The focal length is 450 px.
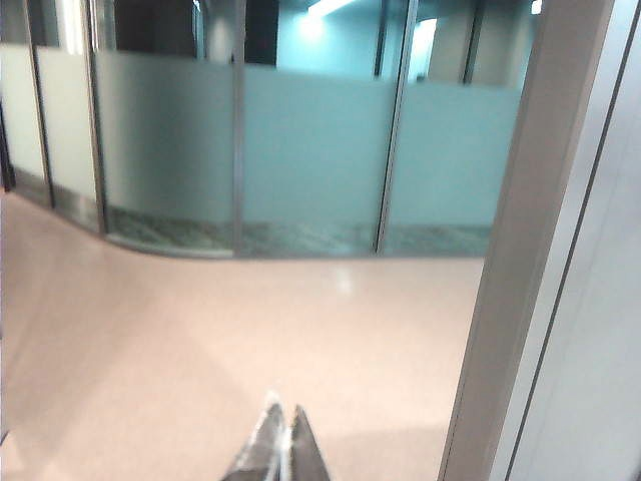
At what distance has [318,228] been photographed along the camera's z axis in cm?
292.2

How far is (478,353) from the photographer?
541 millimetres

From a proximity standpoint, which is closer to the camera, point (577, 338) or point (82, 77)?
point (577, 338)

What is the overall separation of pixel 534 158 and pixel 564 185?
49mm

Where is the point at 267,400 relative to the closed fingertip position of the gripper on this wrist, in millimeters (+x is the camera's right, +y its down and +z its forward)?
(-207, 523, 1516)

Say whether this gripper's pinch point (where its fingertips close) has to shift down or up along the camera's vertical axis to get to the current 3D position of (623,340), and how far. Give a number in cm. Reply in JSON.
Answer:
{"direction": "down", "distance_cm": 7.1}

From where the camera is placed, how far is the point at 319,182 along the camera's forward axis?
281.8 centimetres

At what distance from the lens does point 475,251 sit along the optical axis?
129.29 inches

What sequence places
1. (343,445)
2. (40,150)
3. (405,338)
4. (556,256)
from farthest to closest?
(40,150) → (405,338) → (343,445) → (556,256)

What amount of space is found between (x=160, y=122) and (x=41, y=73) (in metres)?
0.897

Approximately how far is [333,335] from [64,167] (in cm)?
210.3

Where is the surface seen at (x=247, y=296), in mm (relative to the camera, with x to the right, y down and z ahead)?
(-419, 281, 2344)

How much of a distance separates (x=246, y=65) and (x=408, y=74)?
3.202 feet

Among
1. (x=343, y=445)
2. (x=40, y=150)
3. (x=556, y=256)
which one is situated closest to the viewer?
(x=556, y=256)

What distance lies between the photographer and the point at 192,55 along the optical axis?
2.514m

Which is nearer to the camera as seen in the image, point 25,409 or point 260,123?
point 25,409

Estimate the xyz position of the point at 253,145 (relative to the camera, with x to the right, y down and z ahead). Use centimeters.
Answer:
(-43.7, -55.8, 264.4)

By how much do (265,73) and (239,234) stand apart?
3.139 feet

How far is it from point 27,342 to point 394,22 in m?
2.484

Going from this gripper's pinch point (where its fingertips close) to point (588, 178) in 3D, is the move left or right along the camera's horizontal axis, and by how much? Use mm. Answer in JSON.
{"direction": "right", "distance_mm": 244}

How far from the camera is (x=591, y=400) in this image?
0.527m

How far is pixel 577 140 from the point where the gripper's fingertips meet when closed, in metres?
0.395

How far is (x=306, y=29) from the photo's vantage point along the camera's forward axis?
2.618 m

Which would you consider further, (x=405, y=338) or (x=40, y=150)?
(x=40, y=150)

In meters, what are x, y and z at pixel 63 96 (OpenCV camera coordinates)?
(-1.560, -0.853, 2.686)

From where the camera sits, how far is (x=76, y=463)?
1293 mm

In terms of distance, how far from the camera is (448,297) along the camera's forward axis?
2545 mm
